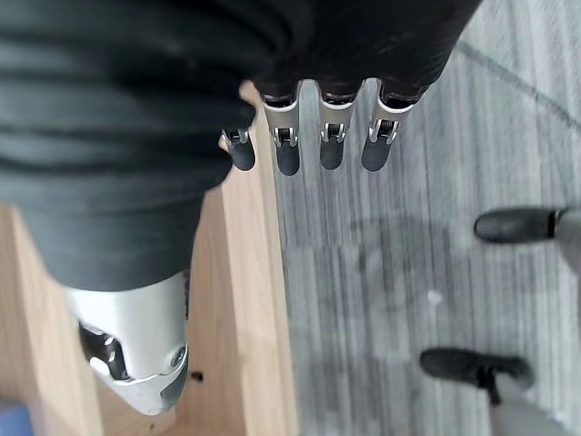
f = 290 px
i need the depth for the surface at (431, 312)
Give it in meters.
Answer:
approximately 0.590 m
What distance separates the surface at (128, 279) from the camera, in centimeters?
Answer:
approximately 6.0 cm
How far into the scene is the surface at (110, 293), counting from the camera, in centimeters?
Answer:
approximately 5.9 cm
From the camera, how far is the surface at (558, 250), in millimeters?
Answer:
approximately 510 mm
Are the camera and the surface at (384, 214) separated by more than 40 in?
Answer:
nope
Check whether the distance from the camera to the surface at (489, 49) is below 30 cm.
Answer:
nope
